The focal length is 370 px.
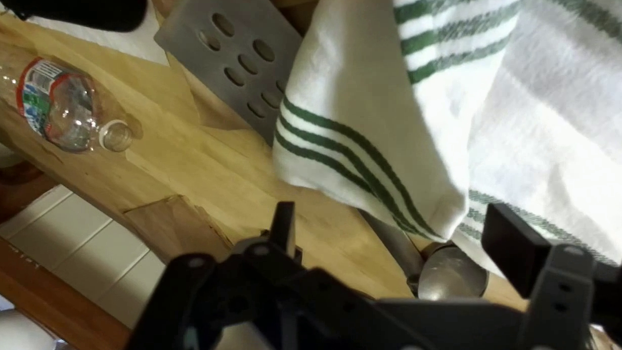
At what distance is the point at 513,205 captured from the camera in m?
0.198

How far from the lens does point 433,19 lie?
0.136 m

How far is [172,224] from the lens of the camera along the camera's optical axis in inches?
17.75

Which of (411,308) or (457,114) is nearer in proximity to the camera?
(411,308)

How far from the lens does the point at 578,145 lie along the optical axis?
0.166 metres

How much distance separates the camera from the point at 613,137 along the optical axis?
157 millimetres

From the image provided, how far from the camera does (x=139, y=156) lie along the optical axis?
390mm

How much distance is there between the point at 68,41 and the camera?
0.321 m

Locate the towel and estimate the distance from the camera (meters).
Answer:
[366,117], 0.181 meters

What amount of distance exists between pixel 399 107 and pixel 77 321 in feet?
1.214

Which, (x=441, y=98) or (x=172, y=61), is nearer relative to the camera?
(x=441, y=98)

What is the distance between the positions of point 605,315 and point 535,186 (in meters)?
0.087

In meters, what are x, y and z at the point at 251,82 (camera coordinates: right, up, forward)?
(-0.037, 0.058, 0.234)

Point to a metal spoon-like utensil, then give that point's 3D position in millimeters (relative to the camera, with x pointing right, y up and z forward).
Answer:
(452, 273), at (95, -67, 248)

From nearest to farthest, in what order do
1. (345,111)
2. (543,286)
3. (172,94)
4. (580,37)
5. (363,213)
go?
(543,286) → (580,37) → (345,111) → (363,213) → (172,94)

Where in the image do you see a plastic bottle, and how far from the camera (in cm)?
(62, 105), 32.0 cm

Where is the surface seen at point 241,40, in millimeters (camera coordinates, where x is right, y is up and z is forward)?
(-39, 76, 213)

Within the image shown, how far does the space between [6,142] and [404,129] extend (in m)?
0.635

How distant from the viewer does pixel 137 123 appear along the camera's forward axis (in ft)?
1.146

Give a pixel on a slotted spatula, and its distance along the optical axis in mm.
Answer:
[235,60], 225 mm

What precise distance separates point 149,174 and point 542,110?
36.8 centimetres
